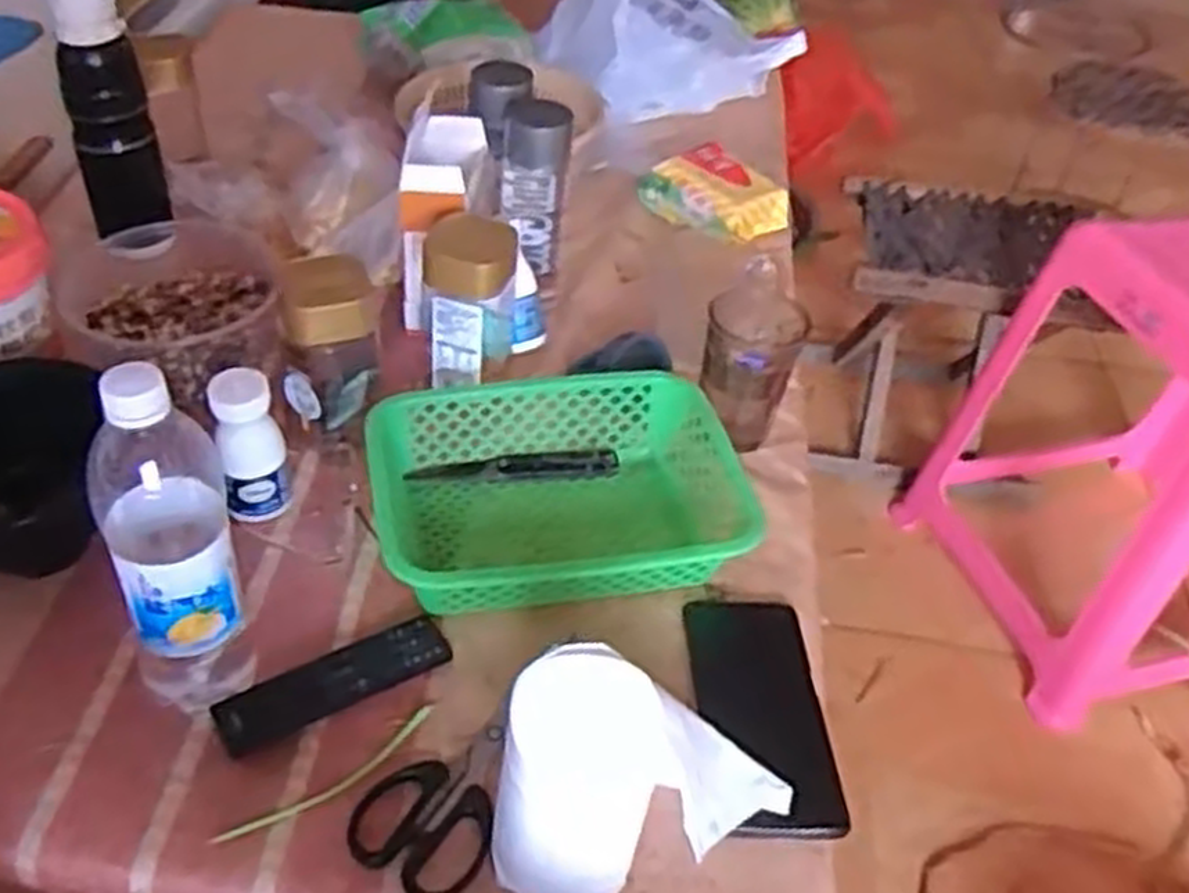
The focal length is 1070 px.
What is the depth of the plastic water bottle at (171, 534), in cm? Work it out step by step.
Edge pixels: (134, 361), (194, 710)
Actual size parallel to the image plane ≈ 19.3 cm
Size in the image = √((194 − 134)² + (710 − 361)²) = 354 px
Depth = focal length × actual size ÷ size in the image = 1070 × 19.3 ÷ 354 = 58.3 cm
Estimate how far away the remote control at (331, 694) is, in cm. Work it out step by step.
Edge pixels: (218, 735), (443, 633)
Actual size parallel to the image plane ≈ 15.0 cm
Size in the image = √((443 − 218)² + (735 − 633)²) = 247 px
Depth = focal length × actual size ÷ size in the image = 1070 × 15.0 ÷ 247 = 65.0 cm
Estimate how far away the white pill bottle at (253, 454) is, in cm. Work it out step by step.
Edge pixels: (234, 367), (267, 521)
Actual size parallel to the image plane ≈ 10.8 cm
Size in the image = √((267 − 234)² + (521 − 367)²) = 157 px
Depth = focal length × actual size ÷ size in the image = 1070 × 10.8 ÷ 157 = 73.6 cm
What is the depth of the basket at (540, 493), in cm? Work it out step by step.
Edge pixels: (371, 522), (751, 480)
Actual size parallel to the image plane ≈ 26.9 cm
Size in the image = √((751 − 371)² + (522 − 480)²) = 382 px
Depth = focal length × actual size ÷ size in the image = 1070 × 26.9 ÷ 382 = 75.3 cm
